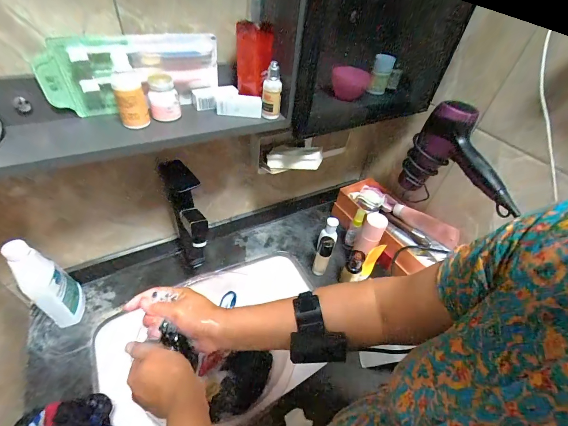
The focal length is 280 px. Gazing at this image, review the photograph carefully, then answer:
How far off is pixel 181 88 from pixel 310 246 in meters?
0.49

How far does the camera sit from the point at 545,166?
1.634 ft

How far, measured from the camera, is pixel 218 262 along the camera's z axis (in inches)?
28.18

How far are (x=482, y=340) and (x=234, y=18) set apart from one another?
54.0 centimetres

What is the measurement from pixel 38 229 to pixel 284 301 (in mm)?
500

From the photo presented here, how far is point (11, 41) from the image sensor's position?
0.34 metres

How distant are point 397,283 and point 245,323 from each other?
208mm

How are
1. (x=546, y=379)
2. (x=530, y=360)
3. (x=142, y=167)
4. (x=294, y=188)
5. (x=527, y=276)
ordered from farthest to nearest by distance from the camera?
(x=294, y=188)
(x=142, y=167)
(x=527, y=276)
(x=530, y=360)
(x=546, y=379)

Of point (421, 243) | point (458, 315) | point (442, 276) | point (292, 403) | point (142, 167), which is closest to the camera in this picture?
point (458, 315)

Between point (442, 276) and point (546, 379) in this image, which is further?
point (442, 276)

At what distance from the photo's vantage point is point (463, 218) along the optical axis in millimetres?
651

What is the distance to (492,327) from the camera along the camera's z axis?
0.731ft

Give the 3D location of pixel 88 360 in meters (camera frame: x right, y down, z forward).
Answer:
(-0.371, 0.279, 0.531)

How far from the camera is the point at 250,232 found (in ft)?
2.56

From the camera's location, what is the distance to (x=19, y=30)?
1.109 feet

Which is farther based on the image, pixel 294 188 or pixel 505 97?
pixel 294 188

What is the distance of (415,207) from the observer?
0.73 metres

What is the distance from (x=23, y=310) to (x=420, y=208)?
35.99 inches

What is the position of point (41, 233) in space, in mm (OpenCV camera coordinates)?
(-470, 40, 544)

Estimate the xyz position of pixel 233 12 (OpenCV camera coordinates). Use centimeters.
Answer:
(-8.2, -32.3, 45.3)

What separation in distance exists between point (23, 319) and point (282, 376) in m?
0.53

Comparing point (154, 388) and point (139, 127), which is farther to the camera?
point (139, 127)

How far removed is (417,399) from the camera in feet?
0.79
